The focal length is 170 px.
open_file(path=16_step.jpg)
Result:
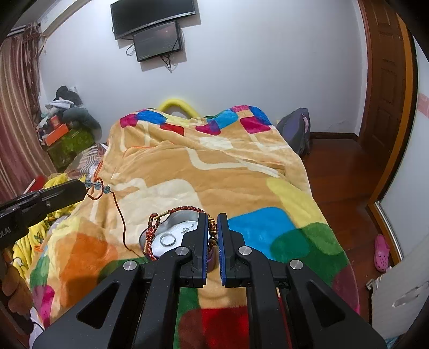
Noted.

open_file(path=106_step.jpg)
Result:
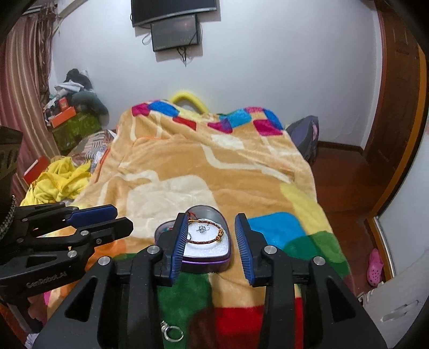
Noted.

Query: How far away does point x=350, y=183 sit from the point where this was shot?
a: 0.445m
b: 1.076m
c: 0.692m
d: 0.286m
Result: b
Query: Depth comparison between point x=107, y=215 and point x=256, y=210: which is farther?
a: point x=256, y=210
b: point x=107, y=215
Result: a
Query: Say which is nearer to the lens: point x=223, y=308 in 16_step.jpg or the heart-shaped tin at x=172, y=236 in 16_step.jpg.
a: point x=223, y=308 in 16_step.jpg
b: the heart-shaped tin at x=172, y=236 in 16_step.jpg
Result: a
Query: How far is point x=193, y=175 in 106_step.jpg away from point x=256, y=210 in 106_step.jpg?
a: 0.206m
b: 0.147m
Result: b
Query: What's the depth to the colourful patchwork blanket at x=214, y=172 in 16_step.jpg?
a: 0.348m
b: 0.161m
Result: a
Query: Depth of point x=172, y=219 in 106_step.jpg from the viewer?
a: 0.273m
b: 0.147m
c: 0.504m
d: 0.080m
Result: a
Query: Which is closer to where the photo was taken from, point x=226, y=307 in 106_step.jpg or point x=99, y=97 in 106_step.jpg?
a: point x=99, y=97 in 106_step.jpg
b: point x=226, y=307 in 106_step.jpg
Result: b
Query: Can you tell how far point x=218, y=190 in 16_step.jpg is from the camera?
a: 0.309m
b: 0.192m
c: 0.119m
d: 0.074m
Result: a
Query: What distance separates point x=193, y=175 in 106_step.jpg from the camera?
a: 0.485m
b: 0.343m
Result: b
